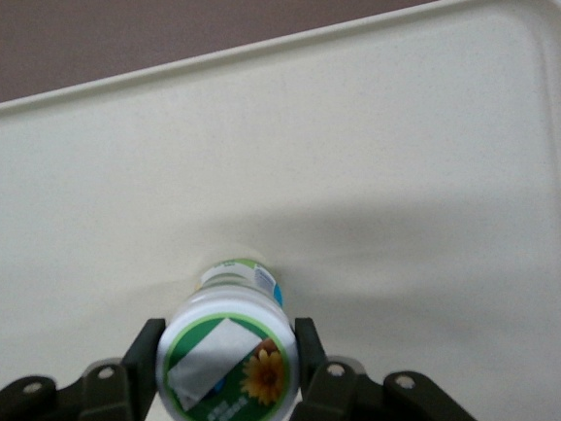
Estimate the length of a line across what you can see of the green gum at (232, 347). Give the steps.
True size: about 4.8 cm
Edges: (157, 347), (296, 347)
Apparent size = 296 - 157 = 139 px
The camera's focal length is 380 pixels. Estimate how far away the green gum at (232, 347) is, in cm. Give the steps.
Depth = focal length * true size / apparent size = 380 * 4.8 / 139 = 13.1 cm
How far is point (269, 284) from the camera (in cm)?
19.2
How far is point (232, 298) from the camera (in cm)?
13.0
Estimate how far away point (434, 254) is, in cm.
21.0
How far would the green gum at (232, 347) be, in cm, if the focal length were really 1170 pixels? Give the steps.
Depth = focal length * true size / apparent size = 1170 * 4.8 / 139 = 40.4 cm
